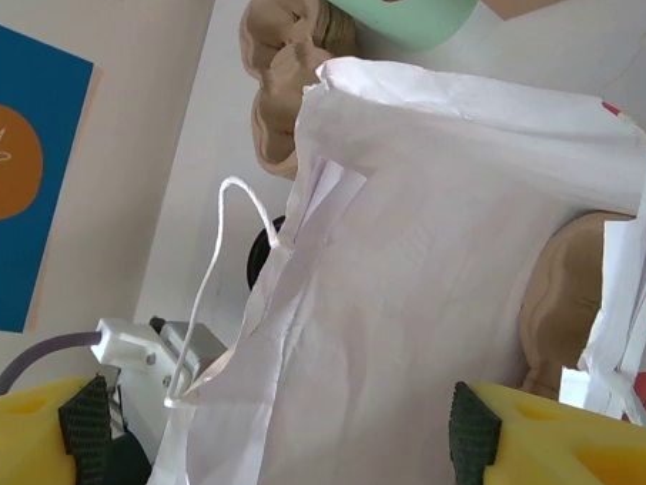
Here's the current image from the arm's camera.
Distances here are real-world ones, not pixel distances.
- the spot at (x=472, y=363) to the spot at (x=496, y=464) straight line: 27.7 centimeters.
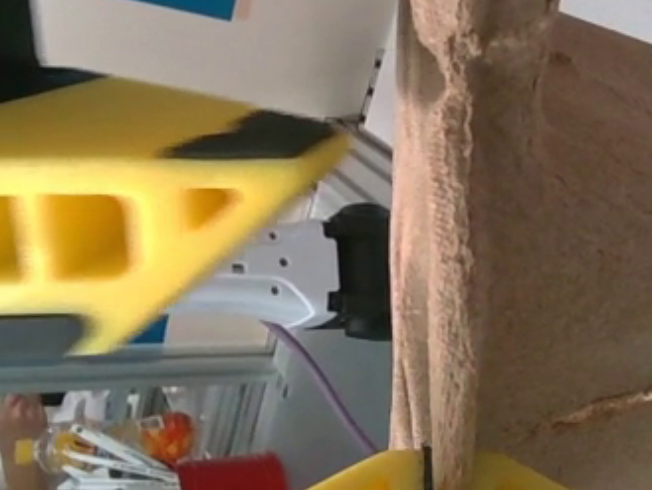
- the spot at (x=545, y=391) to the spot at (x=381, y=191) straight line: 64.9 centimeters.
